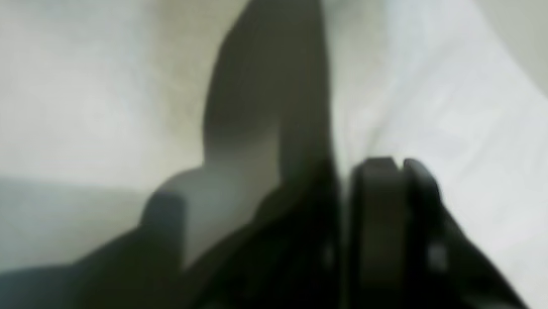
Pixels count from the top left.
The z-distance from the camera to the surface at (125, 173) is 100 mm.
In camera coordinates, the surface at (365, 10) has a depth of 127 mm.
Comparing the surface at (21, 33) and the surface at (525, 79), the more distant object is the surface at (525, 79).
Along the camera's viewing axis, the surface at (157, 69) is 103 mm out.
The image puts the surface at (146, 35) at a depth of 102 mm.
